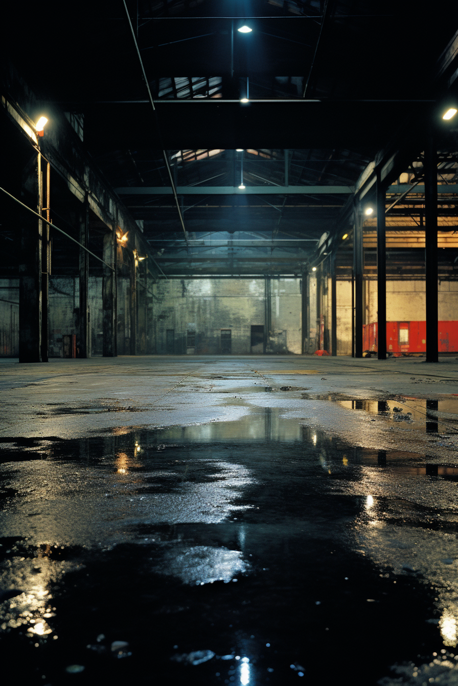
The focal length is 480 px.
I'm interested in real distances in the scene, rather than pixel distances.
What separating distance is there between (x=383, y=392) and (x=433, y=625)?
14.0ft

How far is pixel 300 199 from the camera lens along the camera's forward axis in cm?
2164

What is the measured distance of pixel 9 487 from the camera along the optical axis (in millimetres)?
1502

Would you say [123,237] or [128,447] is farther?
[123,237]

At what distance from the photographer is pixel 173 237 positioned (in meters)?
29.8

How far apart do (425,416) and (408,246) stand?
23842mm

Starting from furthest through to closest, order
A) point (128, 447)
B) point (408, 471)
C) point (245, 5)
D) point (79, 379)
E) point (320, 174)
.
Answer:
point (320, 174), point (245, 5), point (79, 379), point (128, 447), point (408, 471)

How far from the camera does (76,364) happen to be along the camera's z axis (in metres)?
12.6

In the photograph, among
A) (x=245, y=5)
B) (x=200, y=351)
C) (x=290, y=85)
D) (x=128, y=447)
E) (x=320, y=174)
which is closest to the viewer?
(x=128, y=447)

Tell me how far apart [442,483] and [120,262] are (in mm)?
22101

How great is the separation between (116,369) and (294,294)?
25365 millimetres

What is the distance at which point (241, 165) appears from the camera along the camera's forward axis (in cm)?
1975

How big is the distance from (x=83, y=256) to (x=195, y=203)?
6551 mm

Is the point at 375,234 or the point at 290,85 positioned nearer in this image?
the point at 290,85

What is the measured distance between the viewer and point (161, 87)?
1419 centimetres

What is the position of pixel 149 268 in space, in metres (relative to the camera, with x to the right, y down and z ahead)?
(-5.01, -4.66, 30.20)

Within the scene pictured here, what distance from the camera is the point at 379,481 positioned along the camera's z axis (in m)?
1.57

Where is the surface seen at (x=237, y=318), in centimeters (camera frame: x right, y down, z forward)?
(59, -171, 3384)

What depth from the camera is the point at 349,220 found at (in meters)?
21.6

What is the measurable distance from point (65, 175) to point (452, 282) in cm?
2540

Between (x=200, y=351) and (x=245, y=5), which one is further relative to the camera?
(x=200, y=351)

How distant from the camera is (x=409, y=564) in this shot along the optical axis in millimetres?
919

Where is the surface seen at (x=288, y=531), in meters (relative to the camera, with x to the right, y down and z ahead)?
(0.13, 0.43, 1.09)
